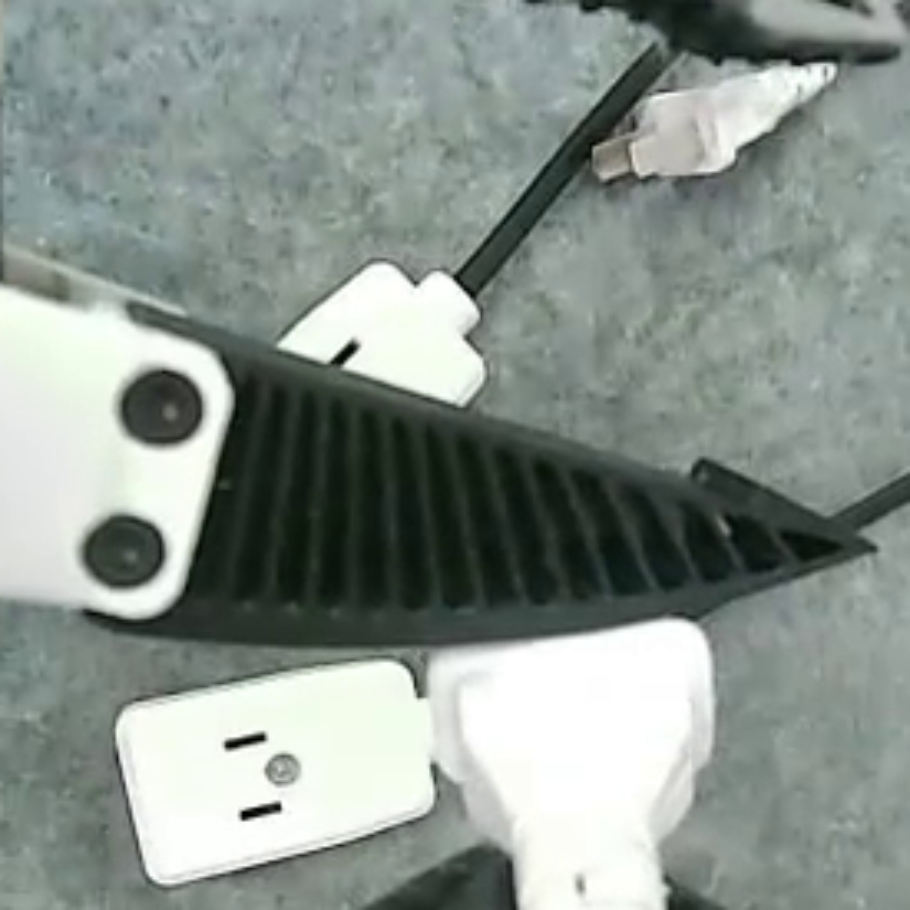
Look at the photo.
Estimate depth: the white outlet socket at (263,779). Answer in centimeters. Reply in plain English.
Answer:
The white outlet socket at (263,779) is at a depth of 24.9 cm.
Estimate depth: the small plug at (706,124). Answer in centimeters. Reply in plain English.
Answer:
The small plug at (706,124) is at a depth of 27.1 cm.
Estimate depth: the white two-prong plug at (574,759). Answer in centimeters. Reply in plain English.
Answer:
The white two-prong plug at (574,759) is at a depth of 12.5 cm.
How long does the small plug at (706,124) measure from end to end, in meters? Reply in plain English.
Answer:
The object referred to as the small plug at (706,124) is roughly 0.045 m long.
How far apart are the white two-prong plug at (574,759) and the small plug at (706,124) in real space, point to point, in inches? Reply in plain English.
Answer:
In the real scene, the white two-prong plug at (574,759) and the small plug at (706,124) are separated by 7.1 in, point to point.
